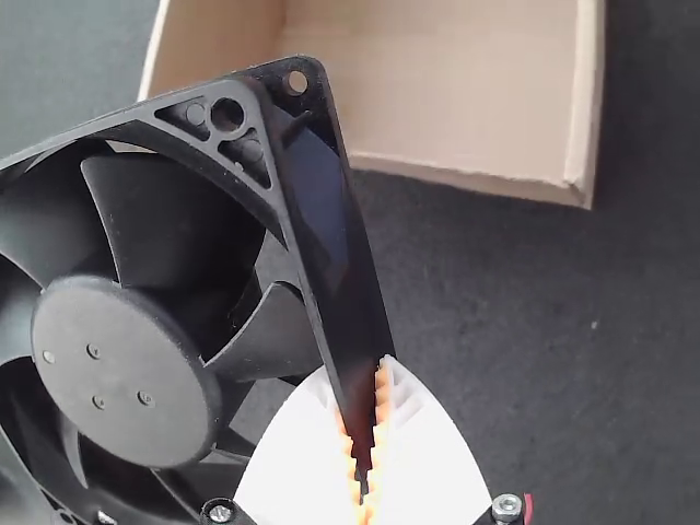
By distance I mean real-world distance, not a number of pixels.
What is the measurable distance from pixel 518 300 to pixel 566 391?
0.151 ft

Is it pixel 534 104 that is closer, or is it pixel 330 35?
pixel 534 104

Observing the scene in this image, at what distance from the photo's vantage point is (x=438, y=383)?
0.272 m

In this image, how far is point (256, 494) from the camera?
105 millimetres

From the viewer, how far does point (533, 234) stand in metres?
0.252

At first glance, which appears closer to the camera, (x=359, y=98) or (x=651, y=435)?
(x=651, y=435)

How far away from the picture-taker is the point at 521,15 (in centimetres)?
24.7

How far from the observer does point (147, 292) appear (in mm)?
128

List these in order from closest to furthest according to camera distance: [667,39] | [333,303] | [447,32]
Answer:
[333,303]
[667,39]
[447,32]

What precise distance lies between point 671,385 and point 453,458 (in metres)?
0.165

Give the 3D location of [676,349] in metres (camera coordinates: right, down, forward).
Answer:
(0.138, 0.032, 0.226)

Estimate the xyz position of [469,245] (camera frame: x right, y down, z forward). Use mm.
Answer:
(49, -13, 264)

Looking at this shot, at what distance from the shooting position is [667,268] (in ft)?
0.745

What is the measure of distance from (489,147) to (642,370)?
120 millimetres

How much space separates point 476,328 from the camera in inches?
10.38

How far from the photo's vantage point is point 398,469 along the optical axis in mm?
110

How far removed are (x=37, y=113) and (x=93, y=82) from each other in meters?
0.074
